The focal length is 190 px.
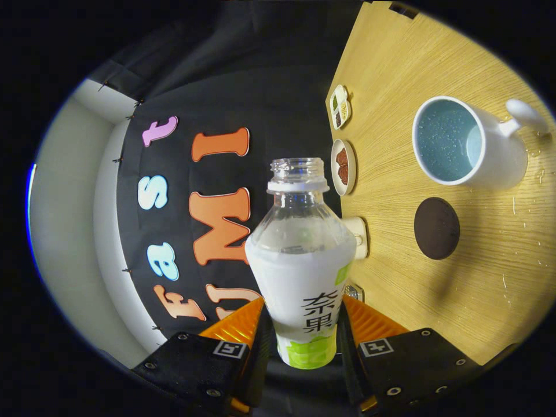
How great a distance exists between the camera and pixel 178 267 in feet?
2.638

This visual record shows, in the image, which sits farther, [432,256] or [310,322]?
[432,256]

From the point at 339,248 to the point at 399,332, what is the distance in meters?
0.070

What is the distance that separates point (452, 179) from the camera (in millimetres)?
86

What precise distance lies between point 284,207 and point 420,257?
0.260m

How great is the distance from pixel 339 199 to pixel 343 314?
0.646 m

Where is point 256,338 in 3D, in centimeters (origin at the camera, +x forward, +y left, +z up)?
(8.2, 1.5, -8.2)

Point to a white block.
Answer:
[358, 236]

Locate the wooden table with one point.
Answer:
[508, 278]

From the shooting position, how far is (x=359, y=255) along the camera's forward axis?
421 millimetres

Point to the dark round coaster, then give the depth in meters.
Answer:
(436, 228), 0.186 meters

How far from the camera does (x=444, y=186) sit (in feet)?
0.551

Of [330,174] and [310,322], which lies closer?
[310,322]

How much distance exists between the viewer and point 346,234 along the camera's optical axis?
91 millimetres

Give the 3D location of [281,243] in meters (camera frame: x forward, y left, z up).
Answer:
(0.087, -0.001, -0.019)

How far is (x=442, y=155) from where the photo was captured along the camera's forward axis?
0.356 feet

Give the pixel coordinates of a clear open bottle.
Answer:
(302, 260)

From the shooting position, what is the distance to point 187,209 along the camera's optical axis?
0.801m

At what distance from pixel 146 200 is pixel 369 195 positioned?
1018mm

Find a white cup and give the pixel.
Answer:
[467,144]

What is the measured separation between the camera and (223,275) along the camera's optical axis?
776mm

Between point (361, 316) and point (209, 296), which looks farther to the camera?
point (209, 296)
